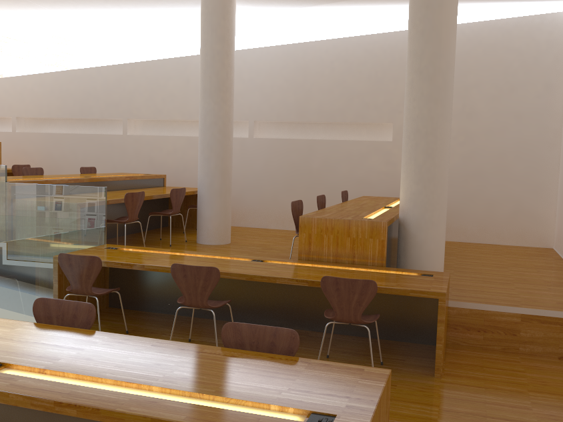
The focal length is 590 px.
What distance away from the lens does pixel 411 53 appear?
5192 mm

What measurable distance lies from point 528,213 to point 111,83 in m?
6.72

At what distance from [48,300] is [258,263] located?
2015mm

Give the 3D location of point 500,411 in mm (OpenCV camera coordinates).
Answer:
(1329, 1213, 3561)

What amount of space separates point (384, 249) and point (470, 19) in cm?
467

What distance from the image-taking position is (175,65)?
30.7 feet

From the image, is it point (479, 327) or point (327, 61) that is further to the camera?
point (327, 61)

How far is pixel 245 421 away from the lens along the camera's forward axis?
2.00 m

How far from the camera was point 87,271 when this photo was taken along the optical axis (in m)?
4.56

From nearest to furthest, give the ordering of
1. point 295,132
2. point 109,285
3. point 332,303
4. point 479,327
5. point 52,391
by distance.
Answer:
point 52,391
point 332,303
point 479,327
point 109,285
point 295,132

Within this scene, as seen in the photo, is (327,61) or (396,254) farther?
(327,61)

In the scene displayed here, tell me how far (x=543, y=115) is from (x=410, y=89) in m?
3.49

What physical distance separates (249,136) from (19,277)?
489 centimetres

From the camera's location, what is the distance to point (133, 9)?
9.01m

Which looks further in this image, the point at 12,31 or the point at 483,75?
the point at 12,31

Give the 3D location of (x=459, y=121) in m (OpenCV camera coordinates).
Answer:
(2.46, -1.24, 8.11)

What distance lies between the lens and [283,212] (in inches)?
354

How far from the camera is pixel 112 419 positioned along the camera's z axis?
2069 mm

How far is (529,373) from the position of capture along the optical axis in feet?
13.8

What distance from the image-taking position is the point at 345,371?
8.18 feet

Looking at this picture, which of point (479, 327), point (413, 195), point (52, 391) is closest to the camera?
point (52, 391)

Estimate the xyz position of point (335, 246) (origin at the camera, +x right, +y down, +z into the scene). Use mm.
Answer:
(464, 301, 5032)

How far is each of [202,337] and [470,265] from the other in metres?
3.13
